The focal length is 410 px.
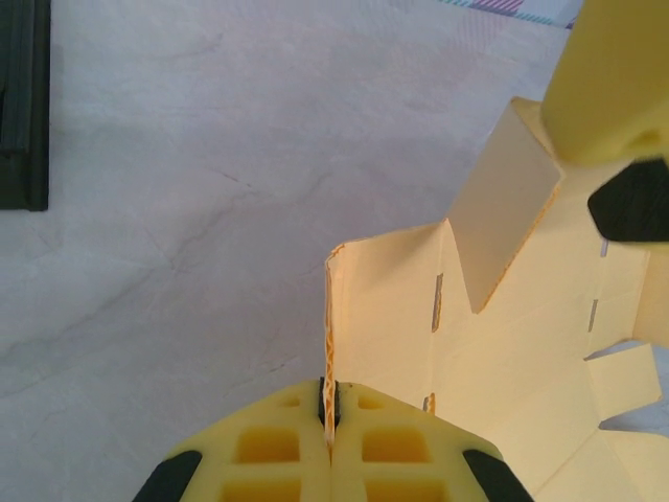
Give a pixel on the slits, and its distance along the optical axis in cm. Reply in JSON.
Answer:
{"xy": [438, 301], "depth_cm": 13.2}

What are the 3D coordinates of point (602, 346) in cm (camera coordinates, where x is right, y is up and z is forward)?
(15.9, -5.5, 23.6)

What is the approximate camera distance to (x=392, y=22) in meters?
0.417

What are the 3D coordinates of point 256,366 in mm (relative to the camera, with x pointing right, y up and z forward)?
(-34, -54, 194)

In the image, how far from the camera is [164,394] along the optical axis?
174 mm

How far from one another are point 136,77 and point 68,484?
226 millimetres

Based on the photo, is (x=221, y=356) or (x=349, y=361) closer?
(x=349, y=361)

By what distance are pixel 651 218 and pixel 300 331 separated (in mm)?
153

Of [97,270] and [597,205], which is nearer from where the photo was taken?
[597,205]

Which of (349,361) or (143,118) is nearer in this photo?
(349,361)

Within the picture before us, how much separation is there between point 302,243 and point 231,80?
137 mm

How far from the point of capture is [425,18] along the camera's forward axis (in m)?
0.450

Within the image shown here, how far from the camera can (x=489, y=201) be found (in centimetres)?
10.3

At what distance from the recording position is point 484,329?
15.8 centimetres

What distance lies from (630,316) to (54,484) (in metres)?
0.300

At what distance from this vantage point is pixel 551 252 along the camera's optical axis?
0.179 meters

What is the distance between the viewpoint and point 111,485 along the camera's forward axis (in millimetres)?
152

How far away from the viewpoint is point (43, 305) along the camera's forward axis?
17.5cm
